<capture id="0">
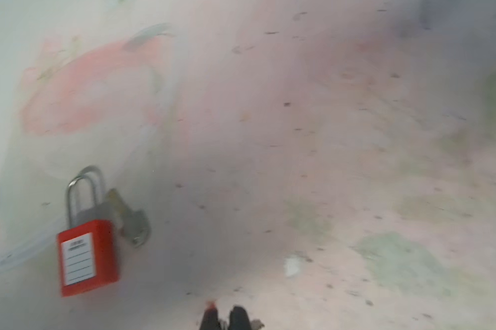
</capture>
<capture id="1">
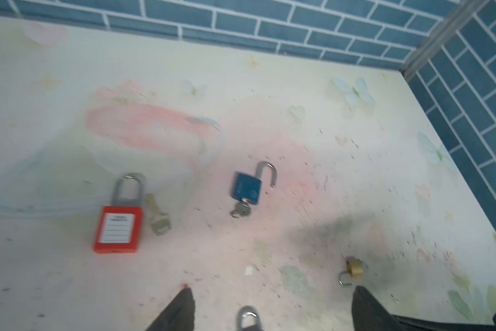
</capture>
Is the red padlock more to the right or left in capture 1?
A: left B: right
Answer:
A
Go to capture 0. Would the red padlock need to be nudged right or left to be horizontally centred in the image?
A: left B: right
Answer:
B
